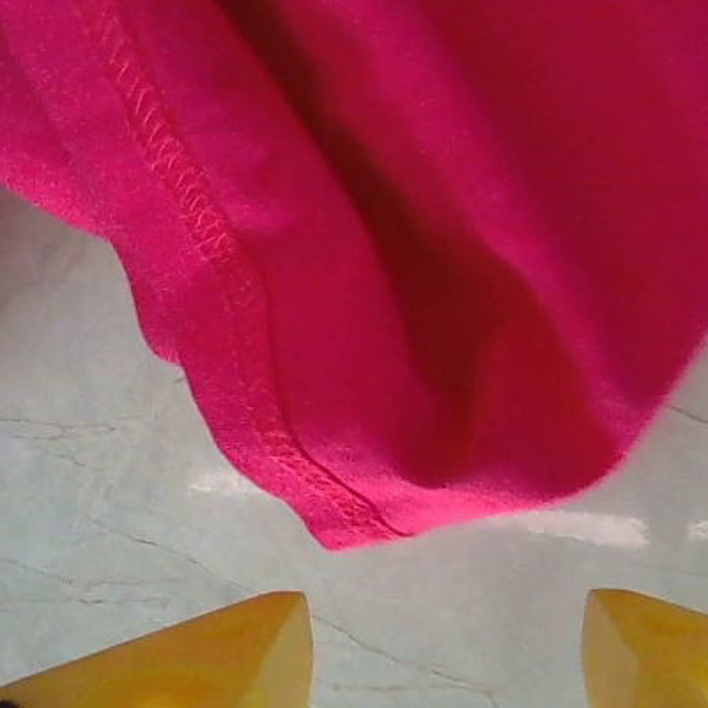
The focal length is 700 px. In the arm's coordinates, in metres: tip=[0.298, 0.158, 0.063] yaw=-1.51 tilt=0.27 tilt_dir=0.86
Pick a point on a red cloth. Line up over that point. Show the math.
Red cloth: at (416, 190)
Where the gripper would land: (477, 524)
Offset right in the image ~ -0.012 m
Offset up in the image ~ 0.056 m
Image right, in the arm's axes = (cos(yaw), sin(yaw)) = (cos(-1.51), sin(-1.51)) = (0.061, -0.998)
Image up, in the arm's axes = (-sin(yaw), cos(yaw)) = (0.998, 0.061)
Move = offset right * image right + offset up * image up = -0.012 * (0.061, -0.998) + 0.056 * (0.998, 0.061) = (0.055, 0.015) m
New position = tip + move = (0.298, 0.158) + (0.055, 0.015) = (0.353, 0.173) m
Distance to move = sqrt(0.055**2 + 0.015**2) = 0.057 m
Lined up before the move (within 0.02 m)? 0.057 >= 0.02, so no
